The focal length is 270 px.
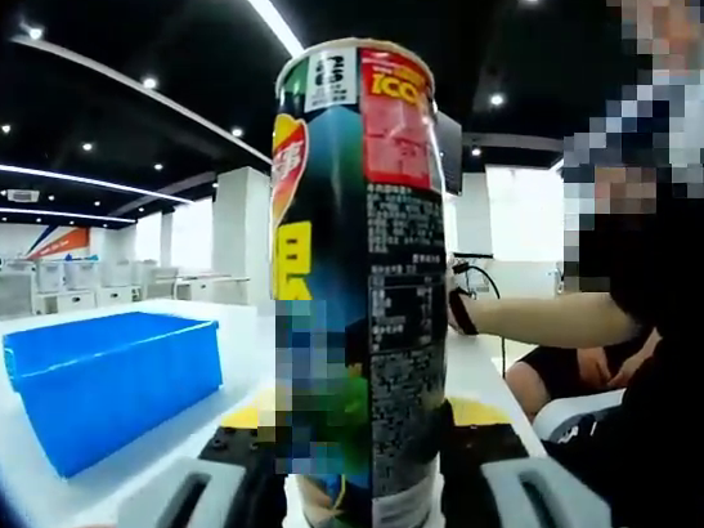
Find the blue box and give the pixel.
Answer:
(110, 379)

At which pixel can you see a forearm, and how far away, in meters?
[536, 318], 0.337 meters

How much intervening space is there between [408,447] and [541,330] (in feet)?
1.241

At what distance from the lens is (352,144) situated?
68 millimetres

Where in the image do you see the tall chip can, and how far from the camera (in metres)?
(362, 282), 0.067 metres

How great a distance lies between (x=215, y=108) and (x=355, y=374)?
373.5 cm

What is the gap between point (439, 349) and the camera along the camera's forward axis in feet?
0.249

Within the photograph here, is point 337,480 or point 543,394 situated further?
point 543,394

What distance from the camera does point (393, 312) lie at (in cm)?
6.8

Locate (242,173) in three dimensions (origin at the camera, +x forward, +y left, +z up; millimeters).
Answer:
(4313, 1930, 1601)

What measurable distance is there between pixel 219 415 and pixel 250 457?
0.569 ft

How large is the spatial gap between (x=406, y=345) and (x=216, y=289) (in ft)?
12.427

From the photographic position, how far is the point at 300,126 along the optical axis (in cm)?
7.3

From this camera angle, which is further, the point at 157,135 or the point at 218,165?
the point at 218,165

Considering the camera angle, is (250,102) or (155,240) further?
(155,240)

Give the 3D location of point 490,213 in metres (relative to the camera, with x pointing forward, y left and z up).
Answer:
(4.006, -2.283, 0.859)

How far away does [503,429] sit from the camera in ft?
0.223

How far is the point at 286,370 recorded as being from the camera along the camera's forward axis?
72mm

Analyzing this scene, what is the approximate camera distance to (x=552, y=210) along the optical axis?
3.652m

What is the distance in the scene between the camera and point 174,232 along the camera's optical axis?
17.263ft

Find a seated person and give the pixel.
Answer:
(664, 347)
